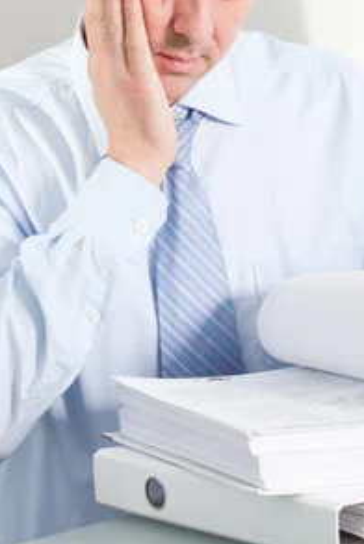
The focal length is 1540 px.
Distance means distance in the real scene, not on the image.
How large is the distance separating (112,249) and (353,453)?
39 cm

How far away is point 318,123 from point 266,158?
10 cm

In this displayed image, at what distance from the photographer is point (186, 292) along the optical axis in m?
1.78

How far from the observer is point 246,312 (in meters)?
1.83

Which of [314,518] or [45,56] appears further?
[45,56]

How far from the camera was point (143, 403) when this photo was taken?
4.88 ft

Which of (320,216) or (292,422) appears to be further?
(320,216)

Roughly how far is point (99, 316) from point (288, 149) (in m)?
0.45

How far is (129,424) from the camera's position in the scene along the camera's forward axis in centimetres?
151

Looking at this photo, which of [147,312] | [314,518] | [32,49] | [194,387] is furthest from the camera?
[32,49]

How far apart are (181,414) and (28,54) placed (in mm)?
1872

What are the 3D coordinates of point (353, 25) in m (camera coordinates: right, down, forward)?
(0.27, -0.39, 2.38)

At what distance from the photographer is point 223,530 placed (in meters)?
1.34

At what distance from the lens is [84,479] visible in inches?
71.1

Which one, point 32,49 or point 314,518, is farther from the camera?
point 32,49

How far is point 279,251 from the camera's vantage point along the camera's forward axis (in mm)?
1903

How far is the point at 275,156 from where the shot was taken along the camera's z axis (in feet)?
6.36

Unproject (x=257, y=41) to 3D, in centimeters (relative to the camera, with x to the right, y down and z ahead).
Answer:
(10, -31, 204)

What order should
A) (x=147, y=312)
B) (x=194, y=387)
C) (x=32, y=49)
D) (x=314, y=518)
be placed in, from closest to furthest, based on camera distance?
(x=314, y=518), (x=194, y=387), (x=147, y=312), (x=32, y=49)

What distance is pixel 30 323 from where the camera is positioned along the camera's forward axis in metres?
1.61

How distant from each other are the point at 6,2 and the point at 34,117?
1458 millimetres

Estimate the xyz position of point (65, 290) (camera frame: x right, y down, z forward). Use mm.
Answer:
(-119, 19, 1594)

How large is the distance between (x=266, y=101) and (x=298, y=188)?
0.41 ft
